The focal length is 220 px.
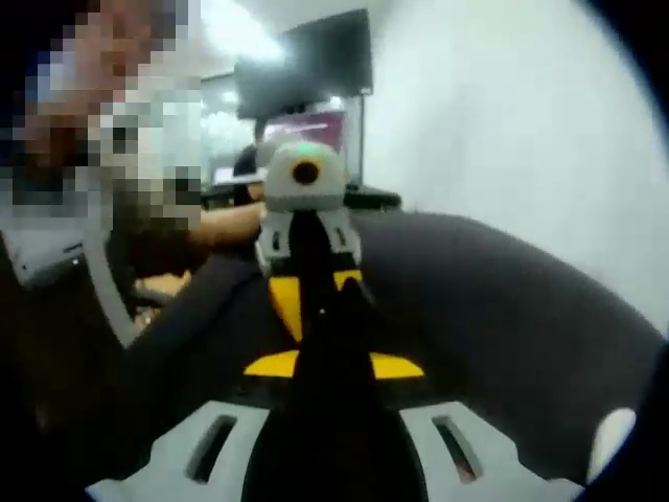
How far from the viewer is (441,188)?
0.884 metres

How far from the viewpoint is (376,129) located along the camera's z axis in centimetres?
162.2

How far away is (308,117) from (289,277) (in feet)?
2.640

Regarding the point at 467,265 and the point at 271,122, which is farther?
the point at 271,122

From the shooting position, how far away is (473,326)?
157 mm

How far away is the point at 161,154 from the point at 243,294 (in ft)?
10.142

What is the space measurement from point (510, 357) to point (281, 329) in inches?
7.19

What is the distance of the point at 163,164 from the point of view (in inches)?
79.86

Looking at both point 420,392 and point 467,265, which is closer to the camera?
point 420,392

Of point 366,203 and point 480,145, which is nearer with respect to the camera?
point 480,145

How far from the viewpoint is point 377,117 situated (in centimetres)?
157.3

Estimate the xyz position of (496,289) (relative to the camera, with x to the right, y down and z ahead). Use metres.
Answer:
(0.196, 0.044, 0.215)

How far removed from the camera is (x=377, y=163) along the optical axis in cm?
170.8

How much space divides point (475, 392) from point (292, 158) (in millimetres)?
223

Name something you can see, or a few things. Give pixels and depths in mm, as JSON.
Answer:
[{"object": "dark wall screen", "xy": [309, 65], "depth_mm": 596}]

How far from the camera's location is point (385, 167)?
5.125ft

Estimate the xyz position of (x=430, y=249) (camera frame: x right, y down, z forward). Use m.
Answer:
(0.161, -0.006, 0.350)

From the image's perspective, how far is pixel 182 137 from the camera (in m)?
2.077
